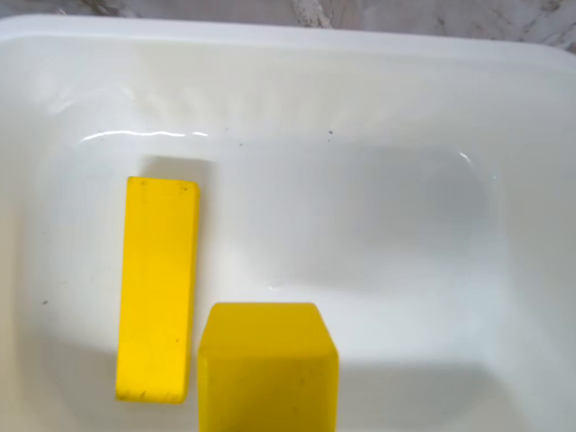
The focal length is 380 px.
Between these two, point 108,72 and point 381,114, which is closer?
point 108,72

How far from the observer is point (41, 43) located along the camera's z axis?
10.9 centimetres

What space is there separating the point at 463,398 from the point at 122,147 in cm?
19.5

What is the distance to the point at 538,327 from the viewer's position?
0.165m

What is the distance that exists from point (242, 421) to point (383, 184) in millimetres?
132

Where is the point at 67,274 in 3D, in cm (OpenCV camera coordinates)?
(-10.0, 2.5, 16.3)

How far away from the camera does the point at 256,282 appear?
17.4 centimetres

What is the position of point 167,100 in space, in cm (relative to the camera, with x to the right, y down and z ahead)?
(-4.8, -4.2, 15.0)

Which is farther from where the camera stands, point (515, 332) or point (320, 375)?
point (515, 332)

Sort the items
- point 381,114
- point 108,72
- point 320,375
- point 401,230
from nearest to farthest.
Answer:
point 320,375
point 108,72
point 381,114
point 401,230

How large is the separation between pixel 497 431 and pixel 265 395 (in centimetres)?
14.6

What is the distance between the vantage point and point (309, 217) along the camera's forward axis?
178 mm

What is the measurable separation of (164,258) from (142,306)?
0.069 ft

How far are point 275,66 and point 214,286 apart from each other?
9.3cm

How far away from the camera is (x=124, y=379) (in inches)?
5.88

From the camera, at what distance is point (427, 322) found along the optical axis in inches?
7.23

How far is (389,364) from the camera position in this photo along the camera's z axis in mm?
180

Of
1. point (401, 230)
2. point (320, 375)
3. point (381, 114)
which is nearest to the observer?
point (320, 375)

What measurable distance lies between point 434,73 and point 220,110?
8.1 cm

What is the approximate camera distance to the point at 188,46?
0.115 metres

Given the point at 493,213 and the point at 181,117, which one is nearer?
the point at 181,117

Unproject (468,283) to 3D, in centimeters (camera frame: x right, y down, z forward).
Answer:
(8.7, 3.2, 18.7)

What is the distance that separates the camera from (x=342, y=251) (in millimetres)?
180
